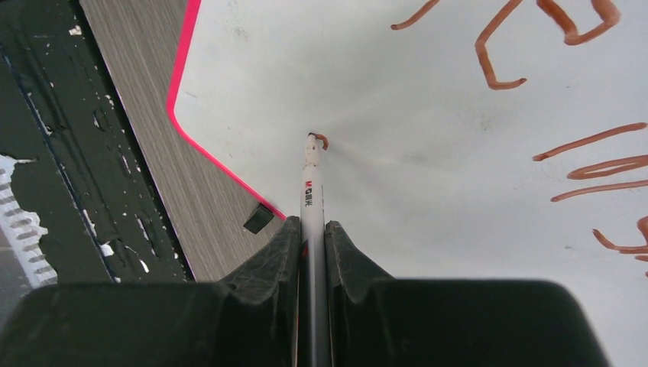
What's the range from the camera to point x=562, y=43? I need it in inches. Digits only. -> 4.1
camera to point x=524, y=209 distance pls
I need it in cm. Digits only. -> 15.1
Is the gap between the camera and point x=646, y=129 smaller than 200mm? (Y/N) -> Y.
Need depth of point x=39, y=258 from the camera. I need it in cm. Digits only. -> 28.2
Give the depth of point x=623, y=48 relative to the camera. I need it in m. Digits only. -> 0.099
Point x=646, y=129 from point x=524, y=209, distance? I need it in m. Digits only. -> 0.053
